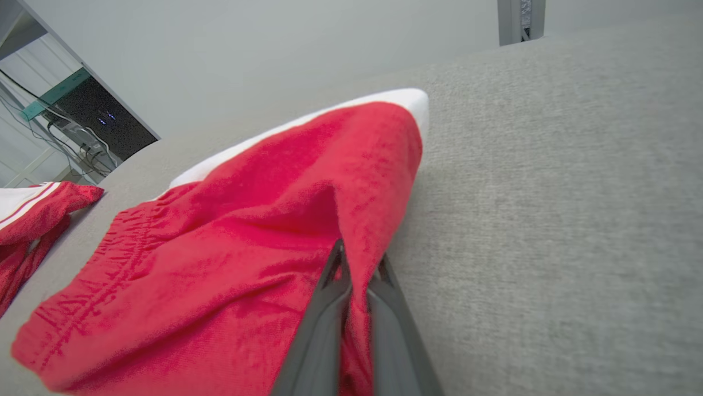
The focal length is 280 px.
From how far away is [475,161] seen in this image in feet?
0.454

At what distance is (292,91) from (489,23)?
1.293 feet

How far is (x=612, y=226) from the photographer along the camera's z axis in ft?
0.308

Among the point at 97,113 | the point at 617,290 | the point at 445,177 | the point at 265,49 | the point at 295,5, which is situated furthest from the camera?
the point at 97,113

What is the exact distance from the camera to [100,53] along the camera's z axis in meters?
0.696

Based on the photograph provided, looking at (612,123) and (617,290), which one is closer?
(617,290)

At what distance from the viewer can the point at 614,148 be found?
4.52 inches

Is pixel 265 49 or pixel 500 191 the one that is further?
pixel 265 49

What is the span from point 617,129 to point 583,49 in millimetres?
88

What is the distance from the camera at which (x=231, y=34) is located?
58.1cm

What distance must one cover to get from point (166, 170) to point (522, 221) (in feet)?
1.134

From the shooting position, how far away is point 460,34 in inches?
18.66

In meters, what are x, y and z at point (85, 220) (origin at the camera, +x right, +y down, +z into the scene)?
(-0.314, 0.026, 0.323)

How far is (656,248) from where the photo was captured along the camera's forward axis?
0.084 meters

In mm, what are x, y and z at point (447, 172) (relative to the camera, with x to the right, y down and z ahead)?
(47, -13, 140)

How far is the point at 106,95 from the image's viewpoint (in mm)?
1313

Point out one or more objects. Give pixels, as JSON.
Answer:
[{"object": "red cloth", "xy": [245, 236]}]

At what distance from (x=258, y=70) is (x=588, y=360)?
69.1cm
